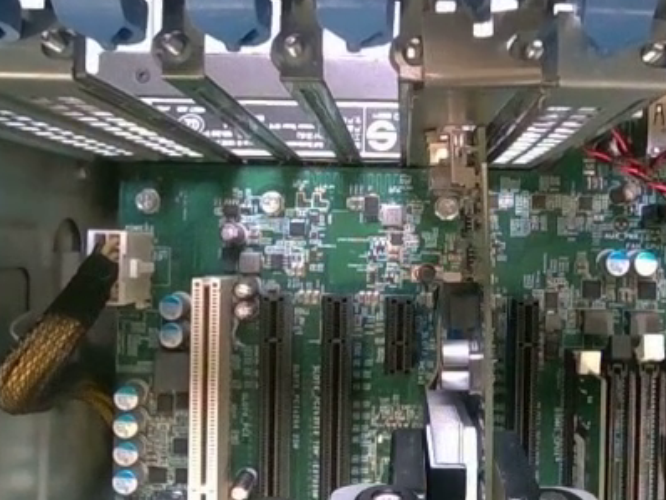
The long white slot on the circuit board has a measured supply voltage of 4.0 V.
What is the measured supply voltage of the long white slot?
The long white slot's measured supply voltage is 4.0 V.

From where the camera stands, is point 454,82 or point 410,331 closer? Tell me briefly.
Looks like point 454,82.

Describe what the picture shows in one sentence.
The inside of a computer case is seen from above, with a green circuit board full of slots and components, metal bracket covers along the top, and a bundled cable plugged in at the left.

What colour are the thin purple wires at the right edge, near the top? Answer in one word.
Red

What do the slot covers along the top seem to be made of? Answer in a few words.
Bare, shiny metal

